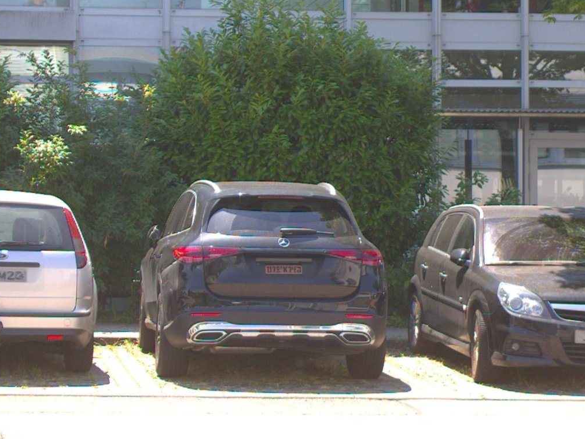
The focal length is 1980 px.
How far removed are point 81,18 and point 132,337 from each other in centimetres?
704

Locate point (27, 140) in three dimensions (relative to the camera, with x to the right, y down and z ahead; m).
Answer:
(-2.87, -0.85, 21.45)

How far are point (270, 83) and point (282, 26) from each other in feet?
2.23

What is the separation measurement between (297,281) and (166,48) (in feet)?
35.3

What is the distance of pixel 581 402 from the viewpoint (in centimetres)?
1529

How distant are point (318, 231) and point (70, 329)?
6.97ft

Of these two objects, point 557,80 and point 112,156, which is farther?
point 557,80

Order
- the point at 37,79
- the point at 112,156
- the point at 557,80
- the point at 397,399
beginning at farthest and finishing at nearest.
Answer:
the point at 557,80
the point at 37,79
the point at 112,156
the point at 397,399

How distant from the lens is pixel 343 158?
22.0 m

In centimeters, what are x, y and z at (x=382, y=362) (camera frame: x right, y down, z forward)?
(74, 117, 1637)

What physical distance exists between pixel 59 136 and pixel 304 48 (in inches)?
116

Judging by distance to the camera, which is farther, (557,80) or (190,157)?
(557,80)

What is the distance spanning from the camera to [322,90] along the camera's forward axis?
21.9 metres

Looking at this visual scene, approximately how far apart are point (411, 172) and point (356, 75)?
4.26ft

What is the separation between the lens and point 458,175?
26376mm

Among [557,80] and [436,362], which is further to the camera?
[557,80]

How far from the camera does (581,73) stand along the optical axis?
1135 inches

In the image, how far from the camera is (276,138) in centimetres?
2177

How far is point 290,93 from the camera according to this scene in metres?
21.9

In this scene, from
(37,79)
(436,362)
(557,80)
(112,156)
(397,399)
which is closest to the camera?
(397,399)

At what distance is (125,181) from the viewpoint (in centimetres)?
2184

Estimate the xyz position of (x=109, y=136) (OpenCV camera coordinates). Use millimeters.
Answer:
(-1989, -891, 21528)

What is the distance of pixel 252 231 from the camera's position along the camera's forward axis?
1621cm
